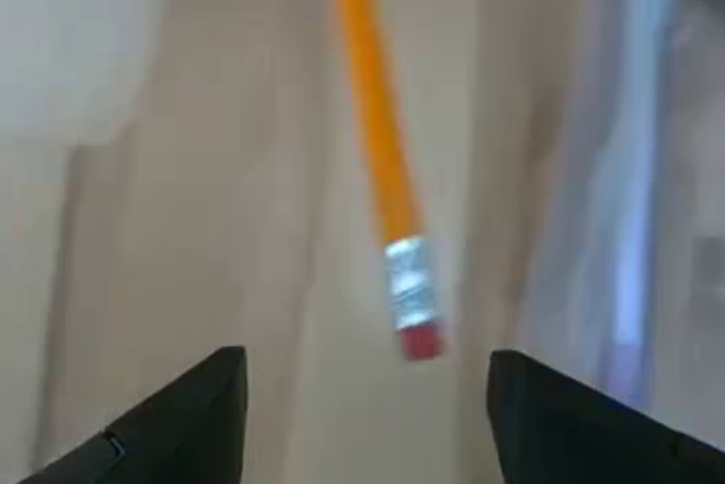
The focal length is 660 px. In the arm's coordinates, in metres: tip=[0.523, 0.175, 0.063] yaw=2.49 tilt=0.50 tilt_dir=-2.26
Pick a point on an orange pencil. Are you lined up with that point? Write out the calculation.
Orange pencil: pixel (414, 304)
Spot straight below the gripper: (352, 371)
Gap right in the image ≈ 0.014 m
Gap up in the image ≈ 0.015 m
Image right, in the arm's axes = (cos(yaw), sin(yaw)) = (cos(2.49), sin(2.49)) = (-0.795, 0.606)
Image up, in the arm's axes = (-sin(yaw), cos(yaw)) = (-0.606, -0.795)
Move = gap right * image right + gap up * image up = 0.014 * (-0.795, 0.606) + 0.015 * (-0.606, -0.795) = (-0.020, -0.003) m
New position = tip + move = (0.523, 0.175) + (-0.020, -0.003) = (0.503, 0.172) m
Length of the move = sqrt((-0.020)^2 + (-0.003)^2) = 0.02022 m
Lined up (within 0.02 m)? 0.02022 >= 0.02, so no
